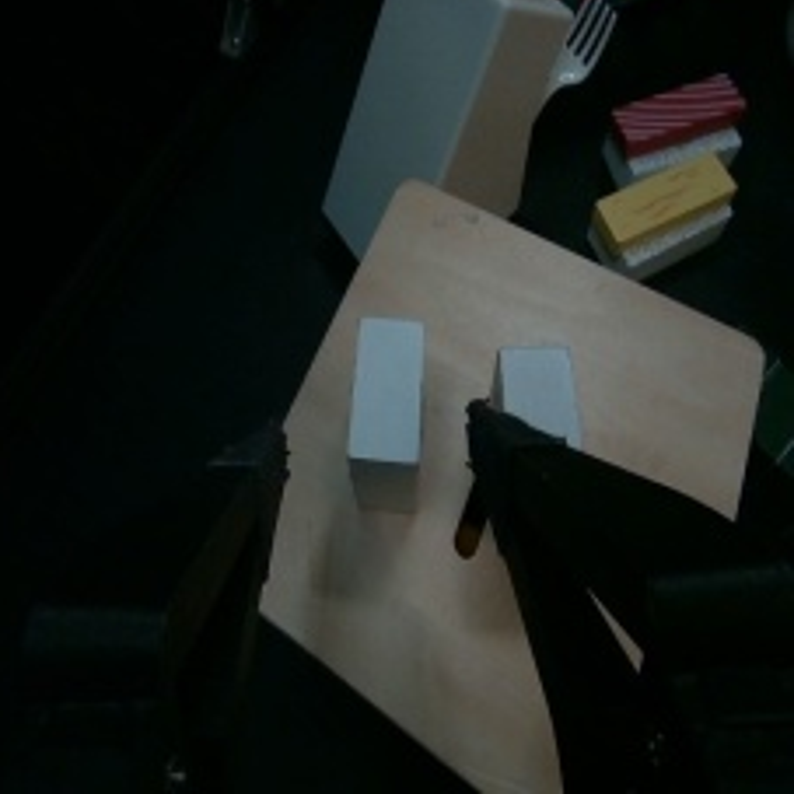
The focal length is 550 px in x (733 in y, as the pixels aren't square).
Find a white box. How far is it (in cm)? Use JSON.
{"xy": [442, 92], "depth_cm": 25.5}
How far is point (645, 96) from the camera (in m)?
0.357
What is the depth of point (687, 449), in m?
0.177
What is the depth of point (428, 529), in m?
0.175
